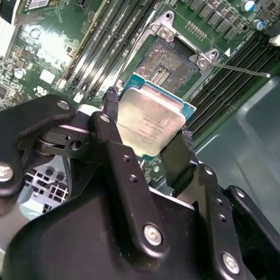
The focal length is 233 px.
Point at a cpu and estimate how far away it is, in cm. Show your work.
Location: (152, 124)
Endpoints: (118, 102), (174, 136)
Span in the image = √((174 − 118)² + (136 − 102)²) = 66 px
True span ≈ 4.2 cm
Distance from the camera = focal length × true span / span in the image = 233 × 4.2 / 66 = 14.8 cm
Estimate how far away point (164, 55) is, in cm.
21.9
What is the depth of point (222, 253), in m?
0.068
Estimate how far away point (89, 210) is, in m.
0.067
